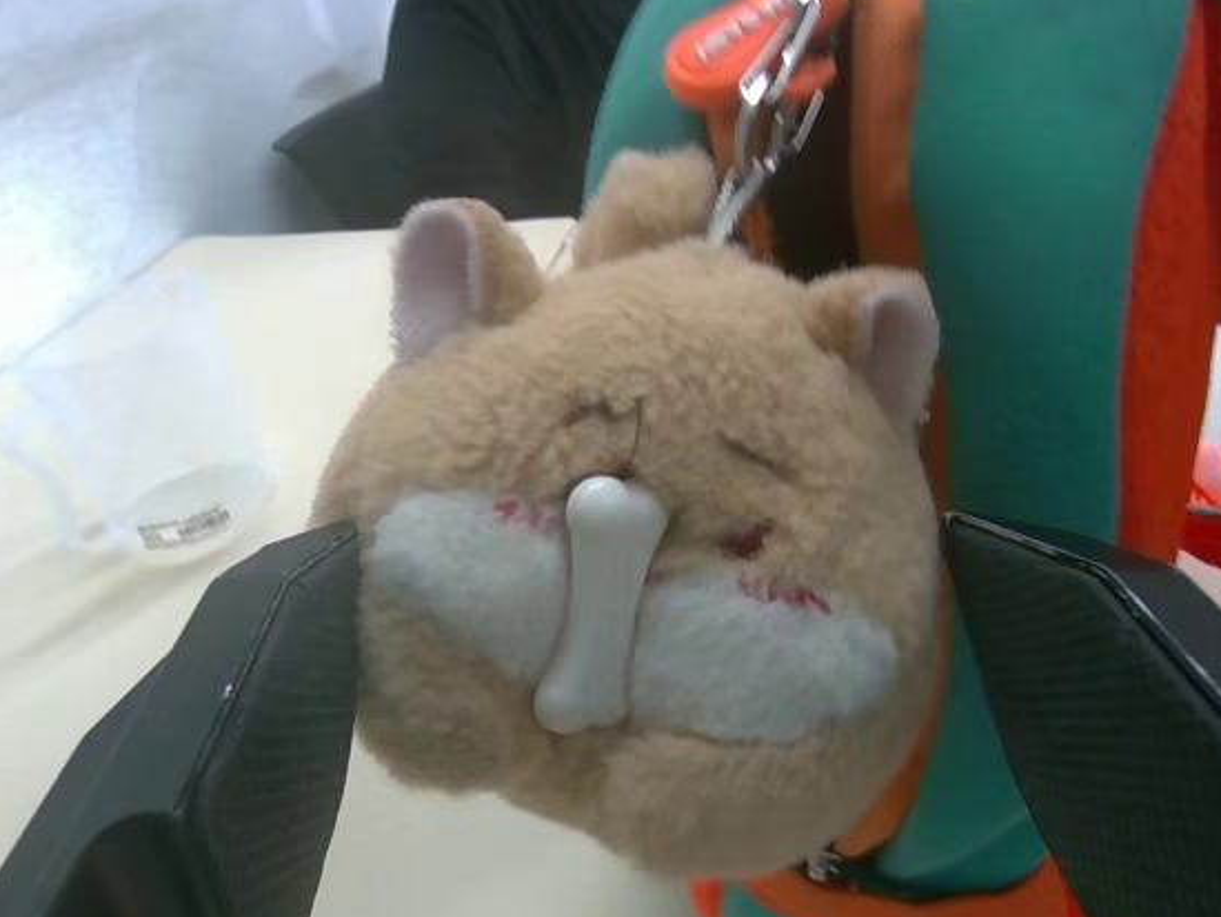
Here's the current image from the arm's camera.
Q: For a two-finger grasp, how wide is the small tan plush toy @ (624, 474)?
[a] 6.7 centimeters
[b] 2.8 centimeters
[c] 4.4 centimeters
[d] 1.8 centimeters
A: [a]
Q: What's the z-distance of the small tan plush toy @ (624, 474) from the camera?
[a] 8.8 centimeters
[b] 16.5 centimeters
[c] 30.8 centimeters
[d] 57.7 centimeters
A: [a]
